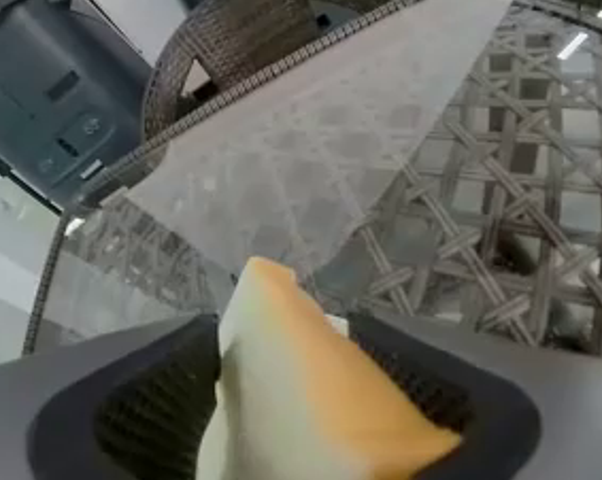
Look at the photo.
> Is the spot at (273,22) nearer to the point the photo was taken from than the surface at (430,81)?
no
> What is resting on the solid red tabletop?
The tabletop isn't solid red; it is clear glass over a grey-brown woven lattice.
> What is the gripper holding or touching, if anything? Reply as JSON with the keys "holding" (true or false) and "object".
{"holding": true, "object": "soft-looking item, pale on one side and yellow-orange on the other"}
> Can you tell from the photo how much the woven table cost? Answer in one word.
No
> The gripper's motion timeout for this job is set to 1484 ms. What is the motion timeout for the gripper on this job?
The gripper's motion timeout is 1484 ms.
